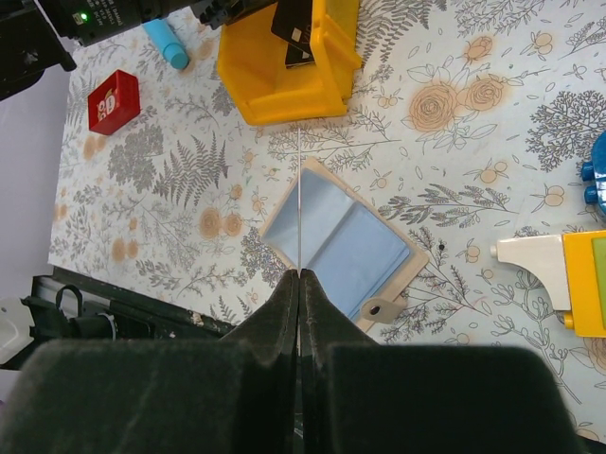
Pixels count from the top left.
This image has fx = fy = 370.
Q1. what depth is pixel (95, 122) at
A1. 60.2 centimetres

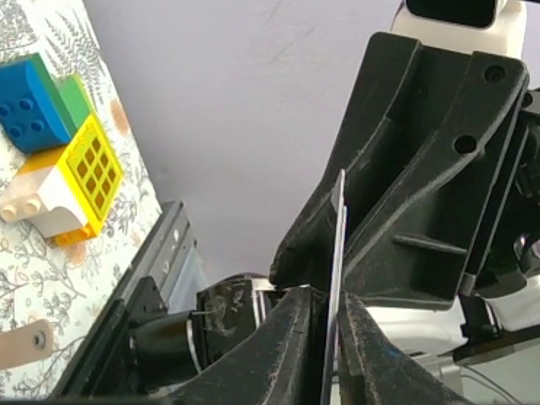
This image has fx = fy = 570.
Q2. what depth is pixel (162, 370) at
A2. 49.6 centimetres

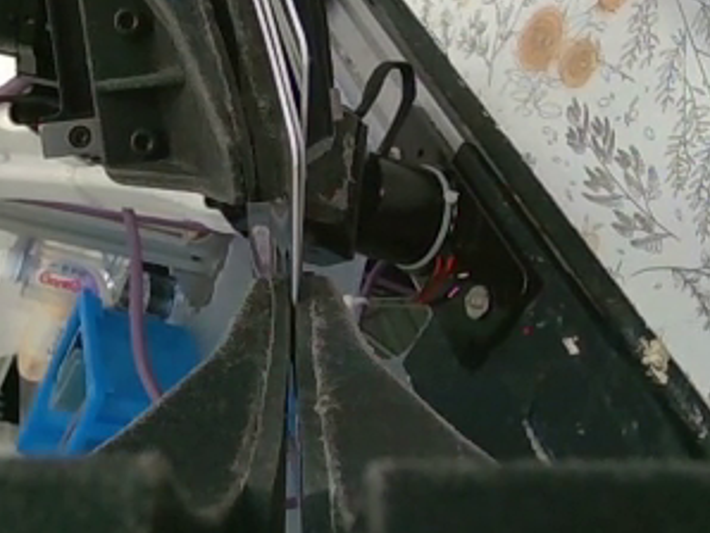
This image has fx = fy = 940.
Q3. what depth is pixel (146, 203) at
A3. 53.0 centimetres

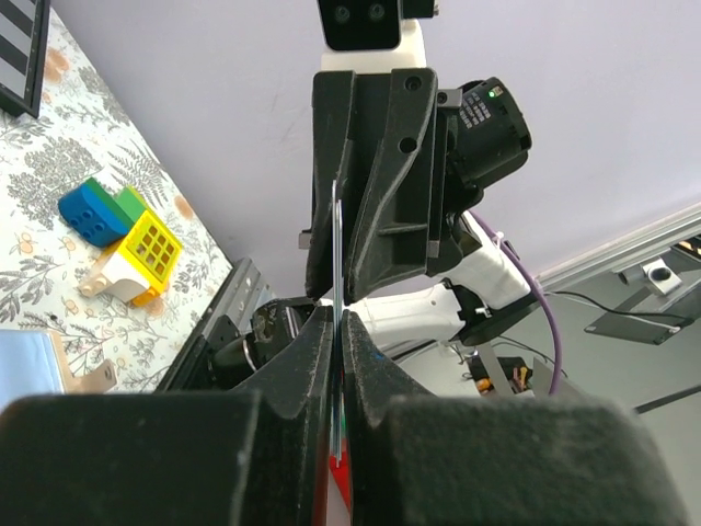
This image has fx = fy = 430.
Q4. what depth is pixel (81, 306) at
A4. 39.0 centimetres

